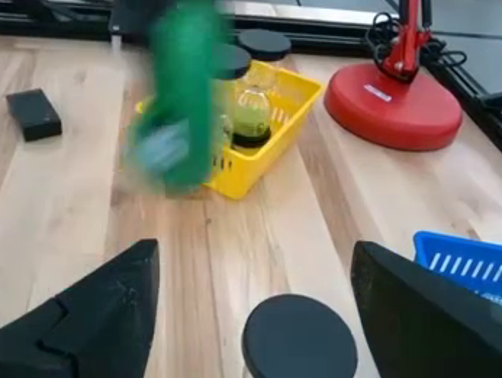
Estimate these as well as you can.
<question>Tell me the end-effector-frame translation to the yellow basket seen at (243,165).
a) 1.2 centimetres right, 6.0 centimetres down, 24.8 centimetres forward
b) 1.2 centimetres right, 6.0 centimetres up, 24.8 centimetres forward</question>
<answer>a</answer>
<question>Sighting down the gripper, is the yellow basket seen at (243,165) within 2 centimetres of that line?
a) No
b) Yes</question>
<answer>a</answer>
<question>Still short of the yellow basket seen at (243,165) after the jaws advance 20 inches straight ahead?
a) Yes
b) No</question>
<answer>b</answer>
